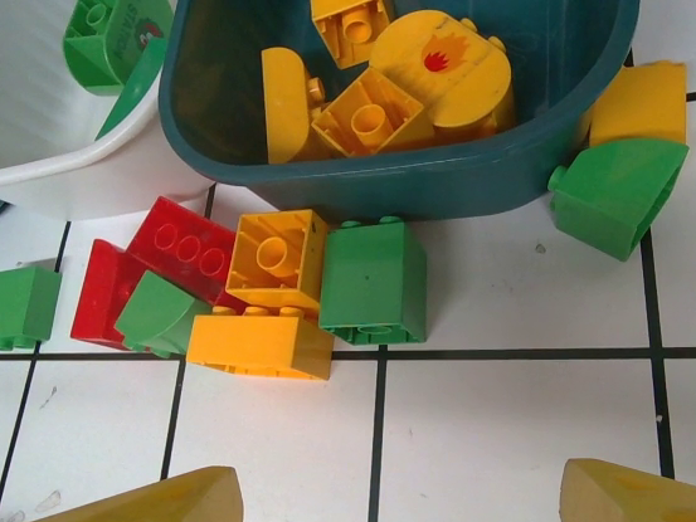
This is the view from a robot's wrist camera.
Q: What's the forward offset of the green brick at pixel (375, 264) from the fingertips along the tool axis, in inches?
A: 3.9 inches
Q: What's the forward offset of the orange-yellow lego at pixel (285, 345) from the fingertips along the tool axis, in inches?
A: 3.5 inches
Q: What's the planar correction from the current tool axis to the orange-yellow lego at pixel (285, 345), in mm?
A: 40 millimetres left / 21 millimetres down
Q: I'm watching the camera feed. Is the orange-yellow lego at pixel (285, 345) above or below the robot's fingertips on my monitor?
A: Above
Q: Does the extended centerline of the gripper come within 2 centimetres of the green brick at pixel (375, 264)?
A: Yes
